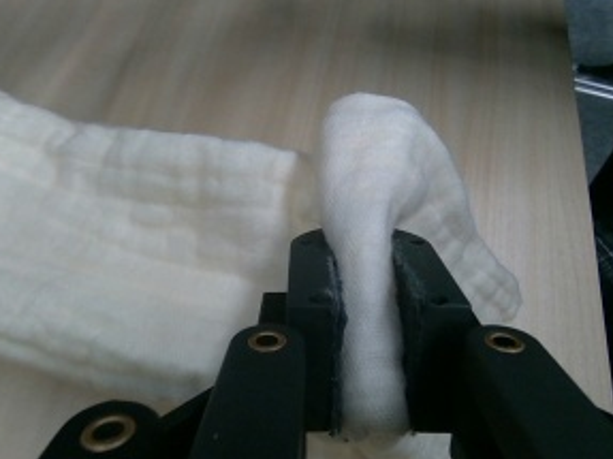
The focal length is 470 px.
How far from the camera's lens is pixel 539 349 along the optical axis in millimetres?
70

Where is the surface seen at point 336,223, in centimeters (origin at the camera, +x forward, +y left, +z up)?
(10.4, -0.7, 0.1)

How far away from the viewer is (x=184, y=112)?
0.22m

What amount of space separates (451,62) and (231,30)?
0.12 metres

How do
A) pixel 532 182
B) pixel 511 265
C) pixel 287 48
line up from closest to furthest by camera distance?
pixel 511 265
pixel 532 182
pixel 287 48

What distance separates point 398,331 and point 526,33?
0.25 metres

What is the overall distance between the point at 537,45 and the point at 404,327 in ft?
0.79

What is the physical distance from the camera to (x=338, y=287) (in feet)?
0.30

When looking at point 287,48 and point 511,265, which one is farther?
point 287,48

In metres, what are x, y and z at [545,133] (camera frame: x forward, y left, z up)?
(0.231, -0.120, 0.048)

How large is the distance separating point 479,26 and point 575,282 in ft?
0.51

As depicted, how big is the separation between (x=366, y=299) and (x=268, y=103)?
6.00 inches

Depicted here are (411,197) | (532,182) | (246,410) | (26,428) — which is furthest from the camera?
(532,182)

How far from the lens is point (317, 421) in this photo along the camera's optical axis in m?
0.08

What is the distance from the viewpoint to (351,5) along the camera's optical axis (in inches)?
10.32

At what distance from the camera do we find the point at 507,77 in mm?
246

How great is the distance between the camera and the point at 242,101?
8.75 inches

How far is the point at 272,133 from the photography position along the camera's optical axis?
21.4 cm

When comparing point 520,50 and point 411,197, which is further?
point 520,50

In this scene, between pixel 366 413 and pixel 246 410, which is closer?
pixel 246 410

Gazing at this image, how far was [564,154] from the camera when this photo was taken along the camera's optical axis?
225 millimetres

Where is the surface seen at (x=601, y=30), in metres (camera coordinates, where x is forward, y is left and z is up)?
(1.378, -0.887, 0.598)

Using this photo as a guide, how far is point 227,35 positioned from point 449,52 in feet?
0.39
